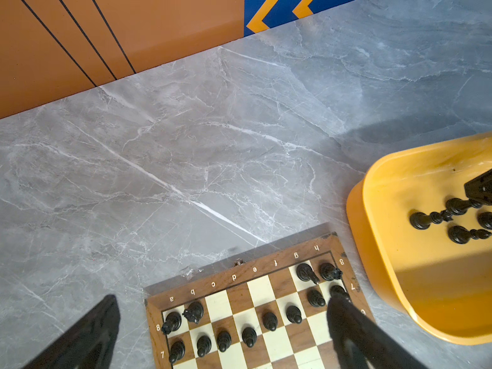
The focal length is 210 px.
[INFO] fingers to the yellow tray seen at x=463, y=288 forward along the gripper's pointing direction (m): 0.10
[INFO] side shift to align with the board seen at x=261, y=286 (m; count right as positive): 0.05
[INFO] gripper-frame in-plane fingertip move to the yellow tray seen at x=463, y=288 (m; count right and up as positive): [0.27, -0.12]
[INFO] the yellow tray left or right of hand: right
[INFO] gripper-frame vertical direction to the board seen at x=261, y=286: down
